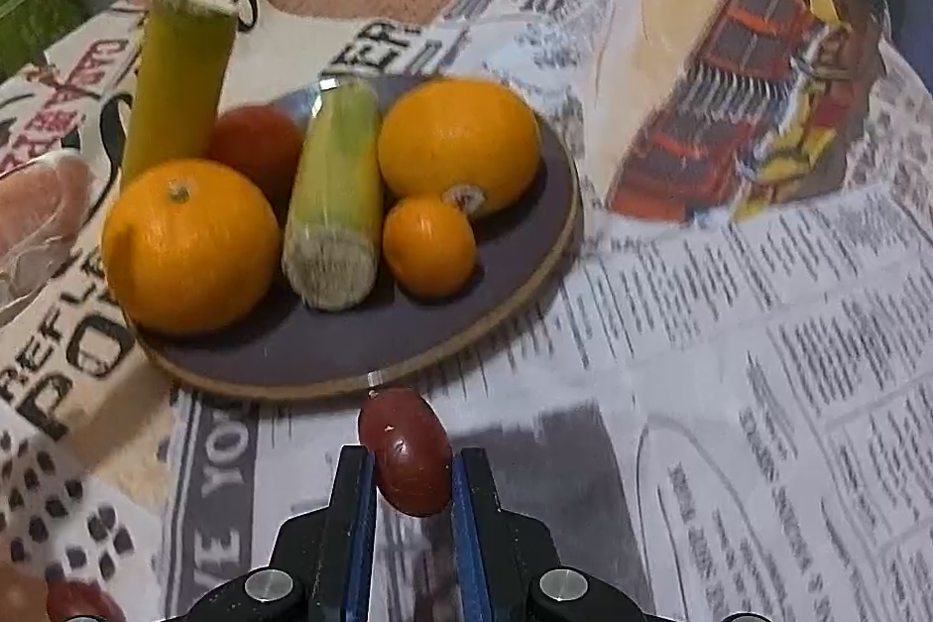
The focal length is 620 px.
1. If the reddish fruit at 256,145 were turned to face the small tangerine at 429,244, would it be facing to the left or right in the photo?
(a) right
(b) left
a
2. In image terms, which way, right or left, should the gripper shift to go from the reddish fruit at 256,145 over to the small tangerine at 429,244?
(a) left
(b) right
b
